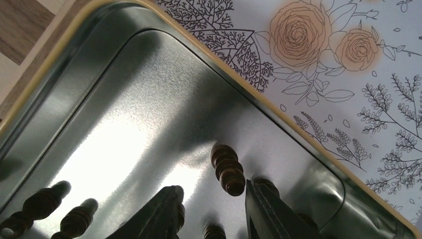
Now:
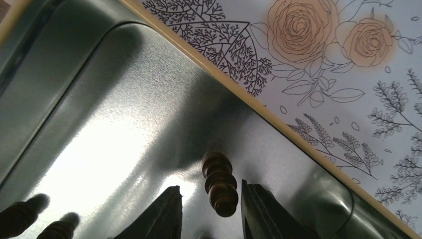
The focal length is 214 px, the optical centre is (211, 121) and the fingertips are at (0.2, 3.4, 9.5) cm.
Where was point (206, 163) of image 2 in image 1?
[215, 154]
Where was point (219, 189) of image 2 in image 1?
[229, 173]
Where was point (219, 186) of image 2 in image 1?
[228, 171]
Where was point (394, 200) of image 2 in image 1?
[381, 190]
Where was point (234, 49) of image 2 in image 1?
[240, 54]
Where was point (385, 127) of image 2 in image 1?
[372, 124]
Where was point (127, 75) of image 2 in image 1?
[146, 75]
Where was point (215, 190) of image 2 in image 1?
[225, 175]
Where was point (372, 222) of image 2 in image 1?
[363, 209]
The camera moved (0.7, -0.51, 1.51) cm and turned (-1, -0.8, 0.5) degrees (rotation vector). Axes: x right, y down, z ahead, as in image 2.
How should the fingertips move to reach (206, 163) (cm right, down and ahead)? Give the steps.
Match in image 1: (215, 154)
Lens distortion: small
Corrected for the turn = (215, 154) rotated by (1, 0.8, -0.5) degrees = (218, 150)
Shift in y = 150 - 163 = -13 px
Pixels from centre = 150 - 121 = 29 px
Depth = (focal length × move down - pixels from centre × move ahead) / shift = (214 × (-0.51) - 29 × 1.51) / (-13) = (-109.14 - 43.79) / (-13) = -152.93 / (-13) = 11.8 cm
Right of the camera = (x - centre x) × depth / focal length = (206 - 211) × 11.8 / 214 = -0.3 cm
Down from the camera = (y - centre y) × depth / focal length = (163 - 121) × 11.8 / 214 = 2.3 cm
From the fingertips = (right, down, depth) - fingertips = (-0.3, 2.3, 11.8) - (0.2, 3.4, 9.5) = (-0.5, -1.1, 2.3) cm
Is that point where the fingertips would close? no
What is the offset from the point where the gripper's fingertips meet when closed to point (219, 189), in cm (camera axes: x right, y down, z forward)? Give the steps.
Match in image 1: (229, 173)
Lens distortion: small
Corrected for the turn = (229, 173) rotated by (1, 0.8, -0.5) degrees = (232, 169)
Shift in y = 169 - 189 = -20 px
Pixels from centre = 169 - 121 = 48 px
Depth = (focal length × move down - pixels from centre × move ahead) / shift = (214 × (-0.51) - 48 × 1.51) / (-20) = (-109.14 - 72.48) / (-20) = -181.62 / (-20) = 9.1 cm
Right of the camera = (x - centre x) × depth / focal length = (219 - 211) × 9.1 / 214 = 0.3 cm
Down from the camera = (y - centre y) × depth / focal length = (189 - 121) × 9.1 / 214 = 2.9 cm
From the fingertips = (right, down, depth) - fingertips = (0.3, 2.9, 9.1) - (0.2, 3.4, 9.5) = (0.1, -0.5, -0.4) cm
Is that point where the fingertips would close? yes
